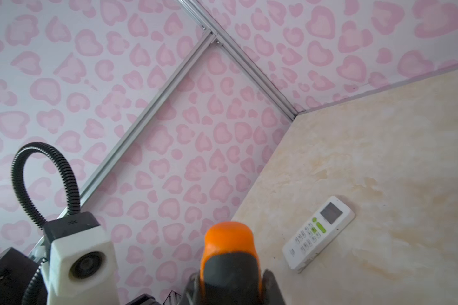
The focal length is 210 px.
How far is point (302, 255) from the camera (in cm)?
36.6
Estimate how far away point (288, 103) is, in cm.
79.9
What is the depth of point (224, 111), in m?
0.76
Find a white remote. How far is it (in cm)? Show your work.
Pixel: (333, 217)
Opposite edges: (288, 262), (345, 204)
Apparent size = sqrt((345 - 288)^2 + (262 - 204)^2) = 81 px
Real size ≈ 13.7 cm
Distance = focal length * real size / apparent size = 210 * 13.7 / 81 = 35.5 cm
